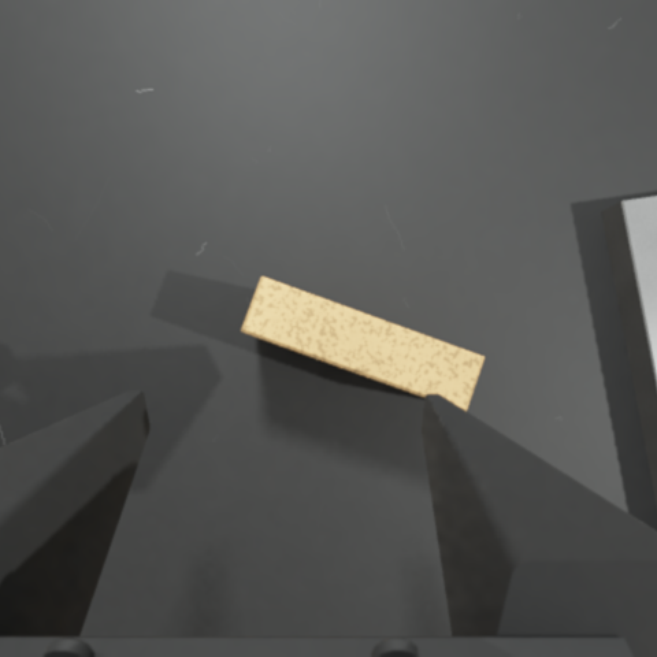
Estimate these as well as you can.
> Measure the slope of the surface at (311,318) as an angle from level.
0°.
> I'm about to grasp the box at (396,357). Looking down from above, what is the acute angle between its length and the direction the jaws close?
19°.
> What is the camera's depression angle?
86°.
